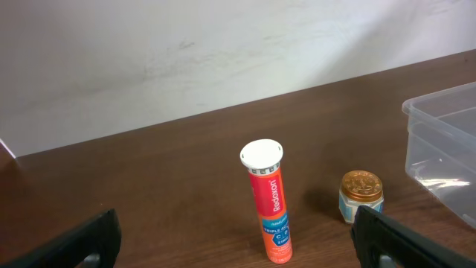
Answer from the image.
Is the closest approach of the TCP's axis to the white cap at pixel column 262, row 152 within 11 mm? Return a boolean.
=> false
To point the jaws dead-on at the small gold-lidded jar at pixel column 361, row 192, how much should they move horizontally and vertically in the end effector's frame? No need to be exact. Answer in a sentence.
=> To center the small gold-lidded jar at pixel column 361, row 192 on the tool axis, the gripper moves 122 mm right and 85 mm down.
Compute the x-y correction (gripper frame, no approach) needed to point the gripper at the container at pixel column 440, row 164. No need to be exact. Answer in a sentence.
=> The alignment correction needed for the container at pixel column 440, row 164 in gripper coordinates is 214 mm right and 68 mm down.
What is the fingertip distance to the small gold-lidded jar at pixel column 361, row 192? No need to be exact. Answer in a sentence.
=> Measured at the fingertips, my distance to the small gold-lidded jar at pixel column 361, row 192 is 190 mm.
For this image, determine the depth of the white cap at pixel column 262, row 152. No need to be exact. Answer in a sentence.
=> The z-distance from the camera to the white cap at pixel column 262, row 152 is 181 mm.
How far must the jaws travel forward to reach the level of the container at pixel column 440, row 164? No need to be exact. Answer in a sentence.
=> Moving straight along its axis, the tool tip reaches the level of the container at pixel column 440, row 164 after 143 mm.
